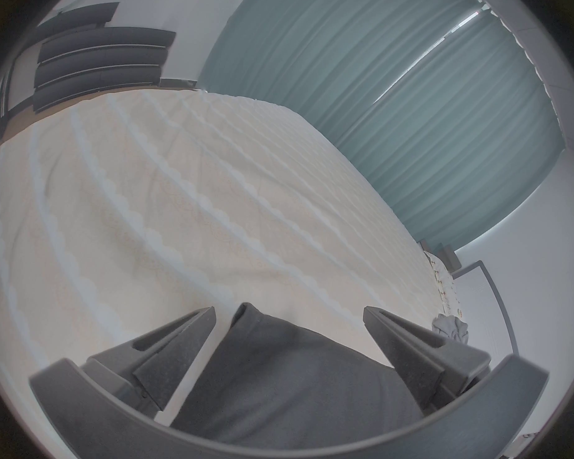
distance camera to the point at (407, 130) - 962 millimetres.
deeper object, the point at (398, 191) vs the point at (267, 282) - The point at (398, 191).
distance from the point at (398, 191) to the point at (373, 163) - 332 millimetres.
Distance (the point at (161, 143), the point at (353, 301)) - 383 millimetres.
the point at (161, 143)-to-point at (369, 177) depth gap - 1096 millimetres.
3D dist the point at (267, 282) to the point at (407, 130) - 1498 millimetres.
the point at (373, 163) depth - 1205 millimetres.
the point at (353, 301) camera depth - 239 millimetres.
